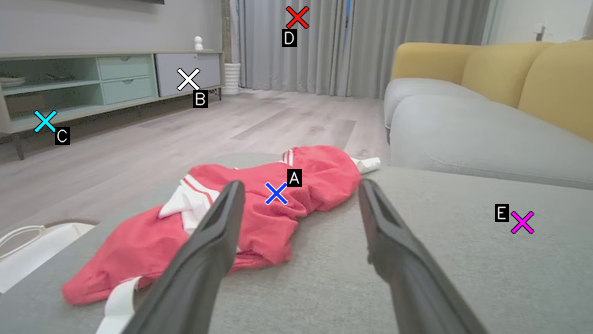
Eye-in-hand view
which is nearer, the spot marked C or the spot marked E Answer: From the camera's viewpoint, the closer of the spot marked C and the spot marked E is the spot marked E.
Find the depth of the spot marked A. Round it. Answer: The depth at the spot marked A is 31 centimetres.
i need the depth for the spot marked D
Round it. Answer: The spot marked D sits 365 centimetres from the camera.
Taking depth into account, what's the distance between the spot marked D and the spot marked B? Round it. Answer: Straight-line distance, the spot marked D to the spot marked B: 187 centimetres.
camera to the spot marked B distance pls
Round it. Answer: Along the camera's viewing axis, the spot marked B is 250 centimetres out.
